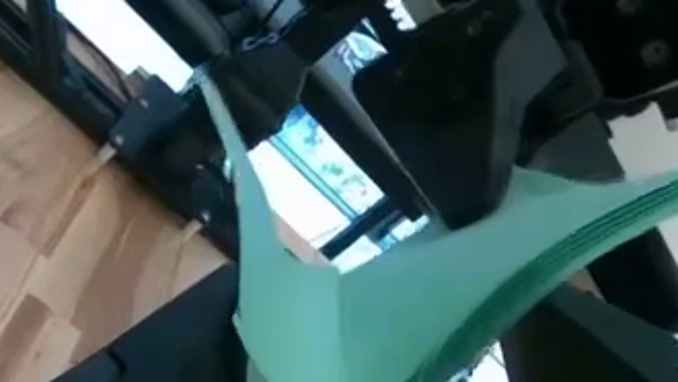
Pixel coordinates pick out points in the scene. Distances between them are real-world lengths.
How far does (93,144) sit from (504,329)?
0.561m

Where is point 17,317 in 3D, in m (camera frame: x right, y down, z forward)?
(-0.194, 0.076, 0.394)

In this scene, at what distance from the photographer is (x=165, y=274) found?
21.81 inches

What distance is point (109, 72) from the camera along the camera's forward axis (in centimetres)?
69.9

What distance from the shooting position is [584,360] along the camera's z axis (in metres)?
0.079

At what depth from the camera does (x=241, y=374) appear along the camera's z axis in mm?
96

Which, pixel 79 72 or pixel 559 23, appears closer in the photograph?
pixel 559 23

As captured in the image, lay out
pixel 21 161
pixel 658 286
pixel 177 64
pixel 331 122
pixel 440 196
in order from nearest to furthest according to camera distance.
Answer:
pixel 440 196, pixel 658 286, pixel 21 161, pixel 177 64, pixel 331 122

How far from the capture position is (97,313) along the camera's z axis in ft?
1.493

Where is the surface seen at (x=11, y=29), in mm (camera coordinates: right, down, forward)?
(-290, -142, 574)

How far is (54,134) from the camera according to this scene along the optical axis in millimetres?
557

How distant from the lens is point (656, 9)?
0.216 metres

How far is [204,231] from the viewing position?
2.151 feet

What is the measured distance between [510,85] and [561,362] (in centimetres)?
11.6

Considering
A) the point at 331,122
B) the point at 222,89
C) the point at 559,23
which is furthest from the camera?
the point at 331,122

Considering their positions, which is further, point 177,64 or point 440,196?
point 177,64

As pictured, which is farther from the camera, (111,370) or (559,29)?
(559,29)

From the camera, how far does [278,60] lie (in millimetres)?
597

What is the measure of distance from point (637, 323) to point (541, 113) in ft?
0.470

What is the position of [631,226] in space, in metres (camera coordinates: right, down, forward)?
(0.044, 0.005, 0.101)

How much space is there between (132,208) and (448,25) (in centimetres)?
43.8

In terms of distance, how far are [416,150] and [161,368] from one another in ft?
0.417

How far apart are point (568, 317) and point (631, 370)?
0.014m
